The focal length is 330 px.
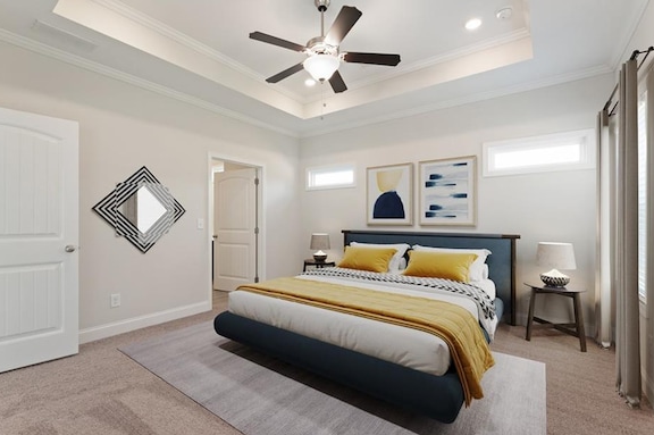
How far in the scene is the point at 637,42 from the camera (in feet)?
8.71

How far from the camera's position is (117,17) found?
2.85 meters

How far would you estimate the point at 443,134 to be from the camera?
4429 millimetres

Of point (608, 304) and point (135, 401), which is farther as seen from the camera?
point (608, 304)

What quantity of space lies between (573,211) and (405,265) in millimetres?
1868

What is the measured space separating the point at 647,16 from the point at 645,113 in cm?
70

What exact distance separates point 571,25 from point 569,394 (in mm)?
2863

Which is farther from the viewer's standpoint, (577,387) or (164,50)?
(164,50)

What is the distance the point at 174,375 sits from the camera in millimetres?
2482

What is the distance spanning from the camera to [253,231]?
528cm

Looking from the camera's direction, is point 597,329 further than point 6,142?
Yes

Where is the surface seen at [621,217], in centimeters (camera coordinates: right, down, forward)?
(207, 0, 240)

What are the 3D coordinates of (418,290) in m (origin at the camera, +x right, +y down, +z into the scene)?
(0.85, 0.68, 3.07)

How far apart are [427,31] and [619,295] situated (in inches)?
109

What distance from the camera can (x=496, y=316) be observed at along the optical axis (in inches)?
129

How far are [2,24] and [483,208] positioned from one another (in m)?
5.07

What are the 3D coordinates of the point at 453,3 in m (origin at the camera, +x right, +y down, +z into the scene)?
(1.08, -1.83, 2.89)

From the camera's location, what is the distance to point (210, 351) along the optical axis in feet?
9.69

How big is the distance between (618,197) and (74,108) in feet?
15.6

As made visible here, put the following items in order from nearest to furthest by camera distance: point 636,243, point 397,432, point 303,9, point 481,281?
point 397,432
point 636,243
point 303,9
point 481,281

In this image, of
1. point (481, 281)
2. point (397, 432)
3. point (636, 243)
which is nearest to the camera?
point (397, 432)

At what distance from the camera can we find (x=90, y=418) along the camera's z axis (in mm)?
1920

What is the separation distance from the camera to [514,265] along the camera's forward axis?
3.76m
